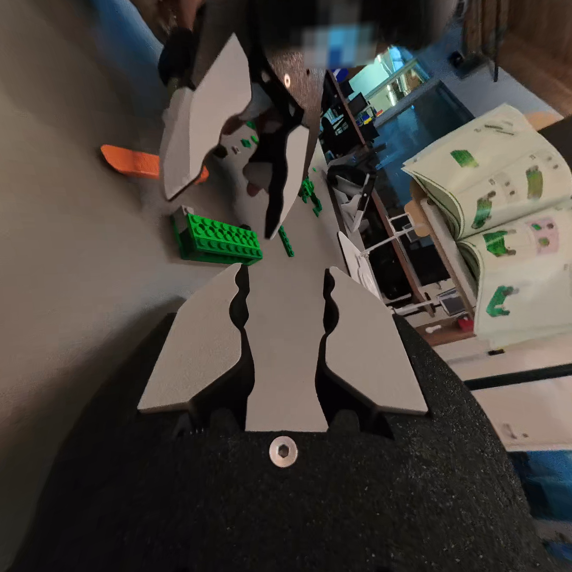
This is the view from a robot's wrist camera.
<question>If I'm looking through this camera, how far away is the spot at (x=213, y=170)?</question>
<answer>~216 millimeters.</answer>
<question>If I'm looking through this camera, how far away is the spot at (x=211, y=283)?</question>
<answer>~108 millimeters.</answer>
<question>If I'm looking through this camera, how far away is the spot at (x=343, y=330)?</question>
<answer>~85 millimeters.</answer>
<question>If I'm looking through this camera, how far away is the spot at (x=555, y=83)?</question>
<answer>~3362 millimeters.</answer>
